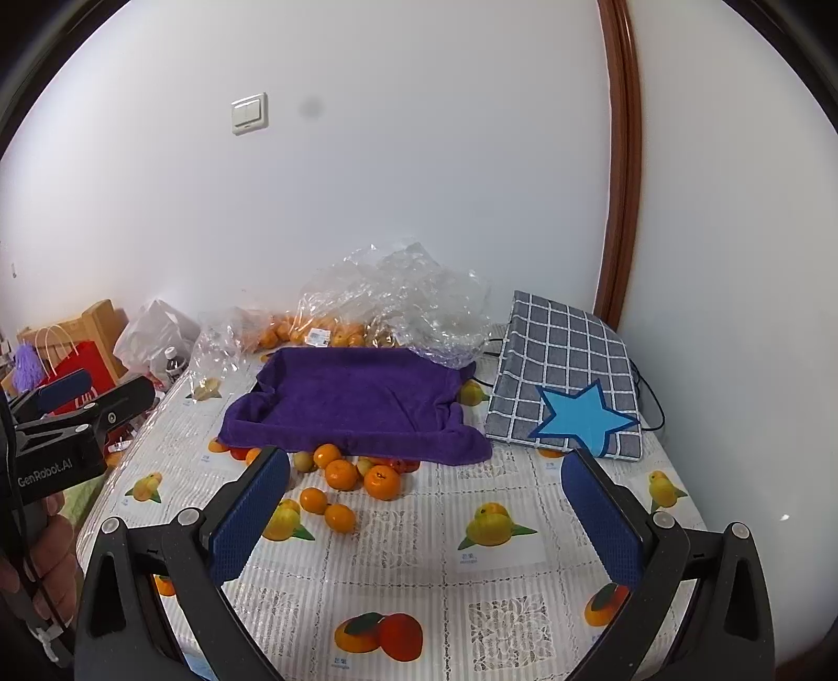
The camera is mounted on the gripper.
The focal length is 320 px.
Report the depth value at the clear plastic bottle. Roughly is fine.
59 centimeters
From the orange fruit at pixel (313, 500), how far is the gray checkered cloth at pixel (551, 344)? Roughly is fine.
45 centimeters
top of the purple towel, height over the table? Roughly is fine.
4 centimeters
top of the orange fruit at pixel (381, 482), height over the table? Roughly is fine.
3 centimeters
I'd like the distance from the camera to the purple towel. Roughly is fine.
49 centimeters
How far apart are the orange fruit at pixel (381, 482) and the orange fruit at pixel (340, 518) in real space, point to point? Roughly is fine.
6 centimeters
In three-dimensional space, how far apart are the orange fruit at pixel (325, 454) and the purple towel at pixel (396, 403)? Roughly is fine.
14 centimeters
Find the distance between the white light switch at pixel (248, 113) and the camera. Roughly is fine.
47 centimeters
